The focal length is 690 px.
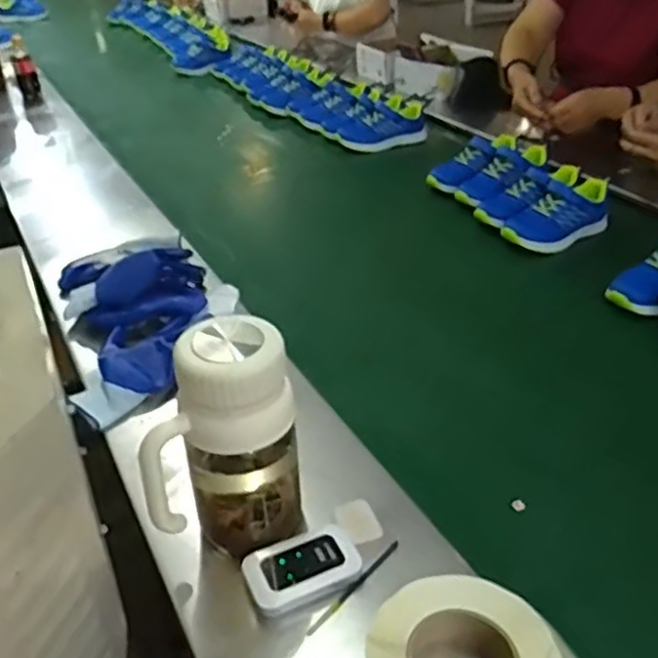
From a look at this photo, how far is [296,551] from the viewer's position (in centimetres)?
60.4

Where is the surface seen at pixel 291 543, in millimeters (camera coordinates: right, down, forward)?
(-34, 191, 613)

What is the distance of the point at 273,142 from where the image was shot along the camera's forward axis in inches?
64.19

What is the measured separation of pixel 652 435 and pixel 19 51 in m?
1.841

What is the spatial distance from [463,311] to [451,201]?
38.5 centimetres

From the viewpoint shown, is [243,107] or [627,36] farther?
[243,107]

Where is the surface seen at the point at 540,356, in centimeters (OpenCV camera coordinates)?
(27.6, 3.6, 89.6)

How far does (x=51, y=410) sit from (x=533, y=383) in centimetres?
55.3

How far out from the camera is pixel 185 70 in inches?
83.89

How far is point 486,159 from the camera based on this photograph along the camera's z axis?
1.310m

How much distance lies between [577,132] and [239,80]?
98.4cm

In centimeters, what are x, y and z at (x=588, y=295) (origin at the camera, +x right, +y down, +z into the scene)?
(38.7, -5.0, 102.4)

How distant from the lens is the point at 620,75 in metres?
1.547

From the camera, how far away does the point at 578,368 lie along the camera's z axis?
879 mm

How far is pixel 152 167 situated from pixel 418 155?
0.590 metres

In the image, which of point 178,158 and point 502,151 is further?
point 178,158

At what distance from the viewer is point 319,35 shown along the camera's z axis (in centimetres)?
240.8

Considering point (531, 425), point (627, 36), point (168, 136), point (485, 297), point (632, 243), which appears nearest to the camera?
point (531, 425)

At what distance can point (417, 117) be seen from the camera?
1.582 m

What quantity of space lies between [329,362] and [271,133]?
0.897 m

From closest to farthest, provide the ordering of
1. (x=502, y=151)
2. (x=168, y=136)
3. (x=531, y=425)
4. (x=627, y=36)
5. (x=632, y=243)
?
(x=531, y=425)
(x=632, y=243)
(x=502, y=151)
(x=627, y=36)
(x=168, y=136)

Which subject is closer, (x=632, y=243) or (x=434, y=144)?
(x=632, y=243)

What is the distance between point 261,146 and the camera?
1.606m
